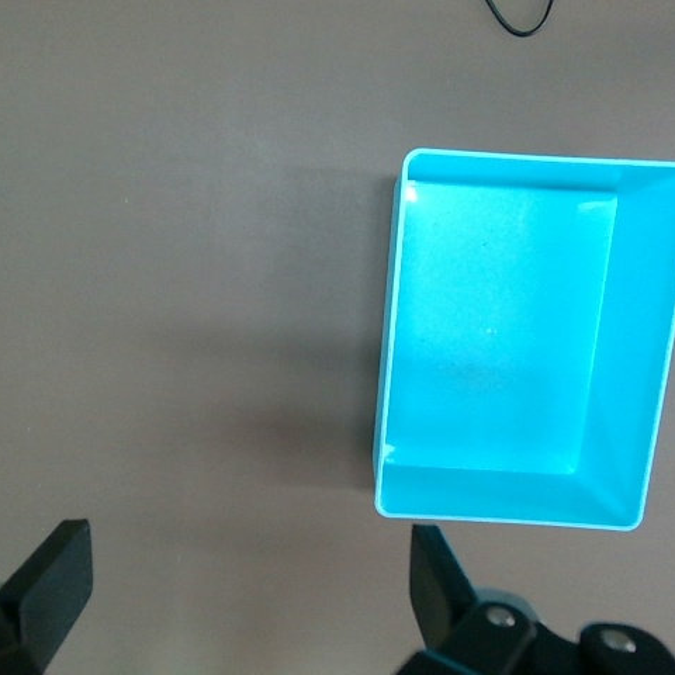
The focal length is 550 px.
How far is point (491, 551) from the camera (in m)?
0.599
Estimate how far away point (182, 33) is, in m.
0.520
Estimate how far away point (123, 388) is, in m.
0.580
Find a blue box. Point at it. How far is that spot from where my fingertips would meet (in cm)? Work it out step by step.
Where the fingertips would meet: at (256, 537), depth ≈ 16.4 cm
Blue box: at (536, 267), depth ≈ 54.5 cm
Forward = object depth − fingertip depth = 54.5 − 16.4 = 38.1 cm
Right of the fingertips ≈ 25.7 cm
Down from the fingertips ≈ -13.2 cm
Straight-line distance = √(forward² + right² + down²) = √(38.1² + 25.7² + (-13.2)²) = 47.8 cm
